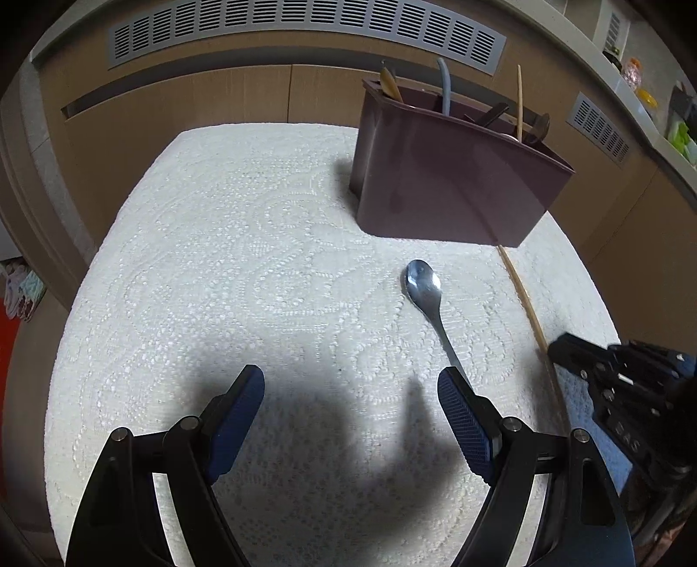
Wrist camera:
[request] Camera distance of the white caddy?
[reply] I can't spot any white caddy.
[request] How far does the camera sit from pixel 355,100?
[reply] 306 mm.
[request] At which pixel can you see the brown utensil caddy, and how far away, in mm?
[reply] 453,183, 164 mm
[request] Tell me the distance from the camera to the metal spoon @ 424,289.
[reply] 166 mm.
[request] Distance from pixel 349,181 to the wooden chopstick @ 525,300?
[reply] 189 mm.
